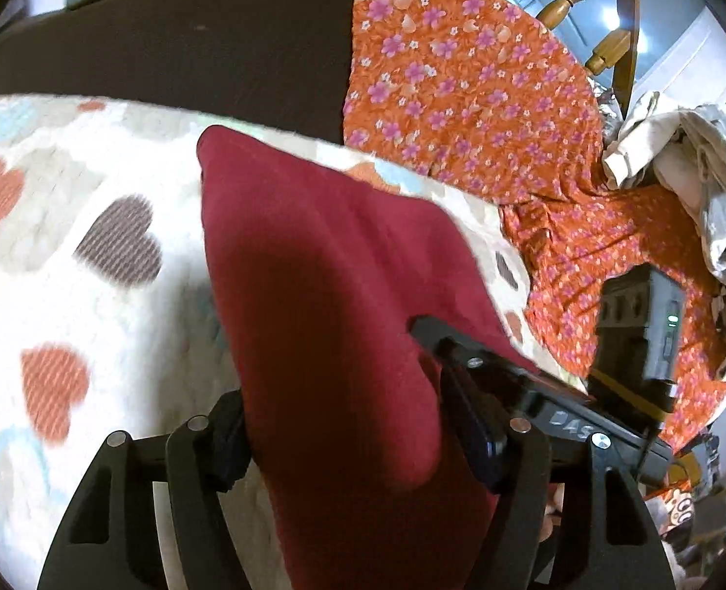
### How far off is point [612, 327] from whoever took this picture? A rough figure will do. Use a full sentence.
Along the camera's viewing axis, point [612, 327] is 141 millimetres out.

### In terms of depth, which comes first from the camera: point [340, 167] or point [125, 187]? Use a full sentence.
Comparing point [340, 167] and point [125, 187], the smaller distance from the camera belongs to point [125, 187].

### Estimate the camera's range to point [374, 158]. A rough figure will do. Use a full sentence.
From the lens, point [374, 158] is about 437 millimetres away.

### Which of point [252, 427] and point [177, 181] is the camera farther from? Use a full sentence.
As for point [252, 427] and point [177, 181], the farther away is point [177, 181].

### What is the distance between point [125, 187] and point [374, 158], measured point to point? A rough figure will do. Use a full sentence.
In the real scene, point [125, 187] and point [374, 158] are separated by 356 millimetres, point to point.

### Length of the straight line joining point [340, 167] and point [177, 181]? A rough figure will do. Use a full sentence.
distance from point [340, 167] to point [177, 181] is roughly 215 millimetres

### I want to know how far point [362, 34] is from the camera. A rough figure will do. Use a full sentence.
Looking through the camera, point [362, 34] is about 266 millimetres away.

